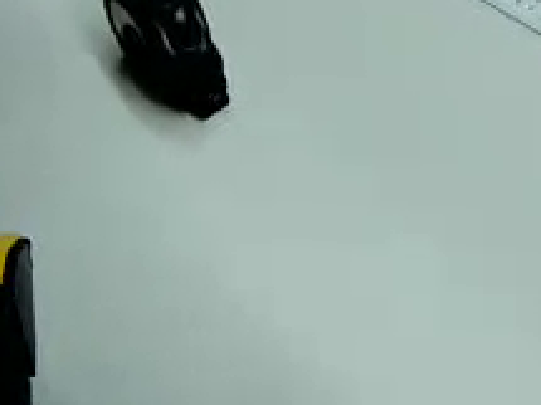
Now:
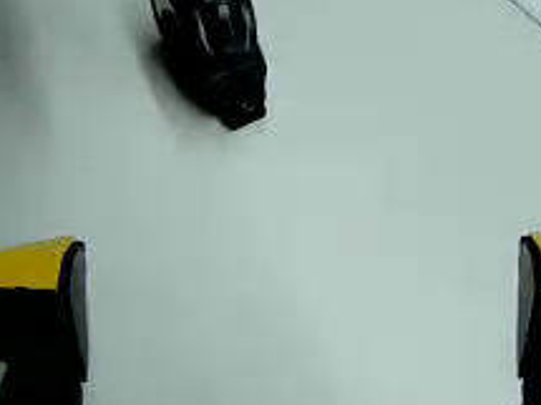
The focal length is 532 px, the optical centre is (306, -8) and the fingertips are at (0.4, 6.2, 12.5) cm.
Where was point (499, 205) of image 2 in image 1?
[452, 157]
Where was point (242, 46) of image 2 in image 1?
[200, 45]
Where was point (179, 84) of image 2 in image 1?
[146, 89]
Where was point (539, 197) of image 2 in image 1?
[484, 142]
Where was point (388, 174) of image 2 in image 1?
[346, 137]
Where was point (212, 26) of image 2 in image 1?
[172, 30]
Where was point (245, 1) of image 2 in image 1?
[195, 4]
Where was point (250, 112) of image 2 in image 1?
[217, 101]
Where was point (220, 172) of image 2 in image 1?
[195, 164]
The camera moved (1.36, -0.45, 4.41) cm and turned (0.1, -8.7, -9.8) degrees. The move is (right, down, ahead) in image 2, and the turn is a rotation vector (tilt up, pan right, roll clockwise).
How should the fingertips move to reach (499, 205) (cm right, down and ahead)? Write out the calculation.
In image 1: (452, 157)
Lens distortion: too large to triangulate
Depth ≈ 26.6 cm
Right of the camera ≈ 10.7 cm
Down from the camera ≈ 11.8 cm
Offset = (right, down, depth) − fingertips = (10.7, 11.8, 26.6) − (0.4, 6.2, 12.5) = (10.3, 5.6, 14.1) cm
If I closed now, would that point be between the fingertips? no
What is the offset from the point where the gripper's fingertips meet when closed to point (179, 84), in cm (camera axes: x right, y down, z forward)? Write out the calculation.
In image 1: (146, 89)
Lens distortion: too large to triangulate
Depth ≈ 32.9 cm
Right of the camera ≈ -8.1 cm
Down from the camera ≈ 5.9 cm
Offset = (right, down, depth) − fingertips = (-8.1, 5.9, 32.9) − (0.4, 6.2, 12.5) = (-8.5, -0.3, 20.4) cm
If I closed now, would that point be between the fingertips? no
